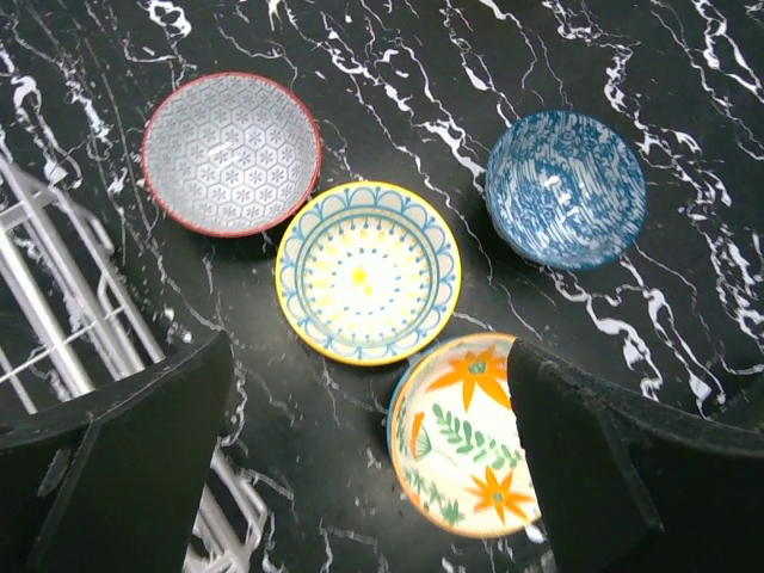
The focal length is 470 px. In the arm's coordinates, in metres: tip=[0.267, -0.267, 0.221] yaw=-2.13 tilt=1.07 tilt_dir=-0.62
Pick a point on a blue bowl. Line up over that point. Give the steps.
Blue bowl: at (566, 193)
Where the gripper would land: (345, 364)
Gap right in the image ~ 0.176 m
Gap up in the image ~ 0.139 m
Image right, in the arm's axes = (cos(yaw), sin(yaw)) = (cos(-2.13), sin(-2.13)) = (-0.531, -0.848)
Image up, in the arm's axes = (-sin(yaw), cos(yaw)) = (0.848, -0.531)
Move = gap right * image right + gap up * image up = 0.176 * (-0.531, -0.848) + 0.139 * (0.848, -0.531) = (0.024, -0.223) m
New position = tip + move = (0.267, -0.267) + (0.024, -0.223) = (0.291, -0.490) m
Length of the move = sqrt(0.024**2 + (-0.223)**2) = 0.224 m
Lined up to begin with (within 0.02 m)? 0.224 >= 0.02, so no
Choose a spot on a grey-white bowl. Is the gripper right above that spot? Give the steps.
Grey-white bowl: at (232, 143)
Where the gripper would land: (345, 364)
Gap right in the image ~ -0.084 m
Gap up in the image ~ 0.159 m
Image right, in the arm's axes = (cos(yaw), sin(yaw)) = (cos(-2.13), sin(-2.13)) = (-0.531, -0.848)
Image up, in the arm's axes = (-sin(yaw), cos(yaw)) = (0.848, -0.531)
Move = gap right * image right + gap up * image up = -0.084 * (-0.531, -0.848) + 0.159 * (0.848, -0.531) = (0.179, -0.013) m
New position = tip + move = (0.267, -0.267) + (0.179, -0.013) = (0.446, -0.280) m
Length of the move = sqrt(0.179**2 + (-0.013)**2) = 0.179 m
Lined up (within 0.02 m)? 0.179 >= 0.02, so no
